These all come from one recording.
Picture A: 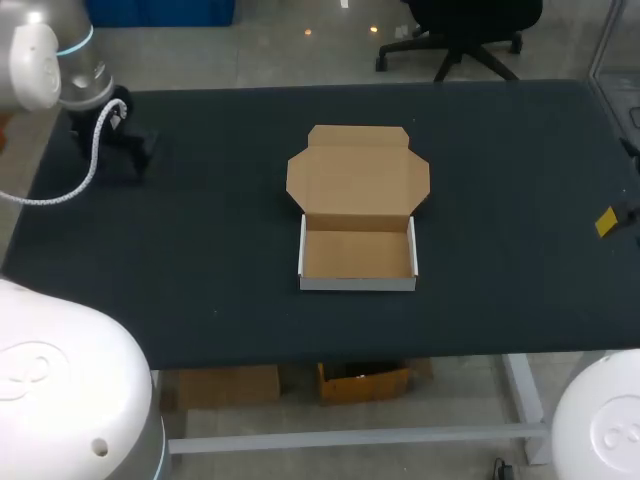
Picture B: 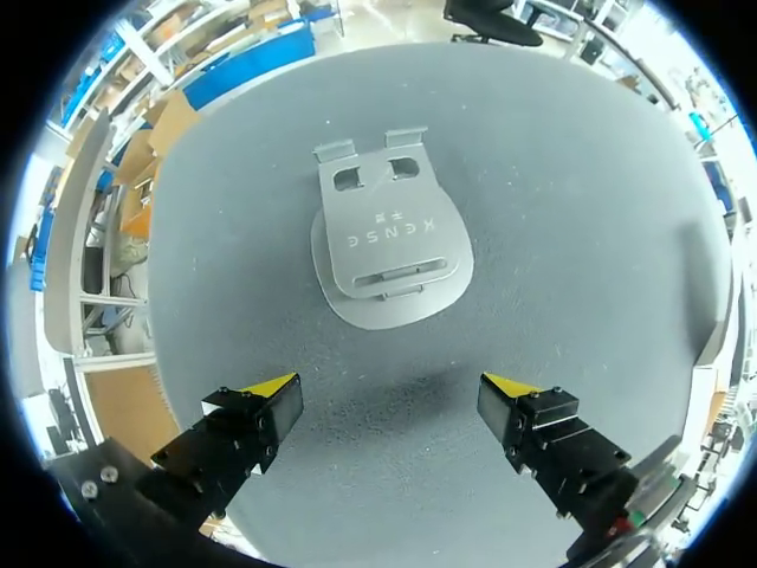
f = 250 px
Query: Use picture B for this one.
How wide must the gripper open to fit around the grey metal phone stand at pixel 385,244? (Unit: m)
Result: approximately 0.087 m
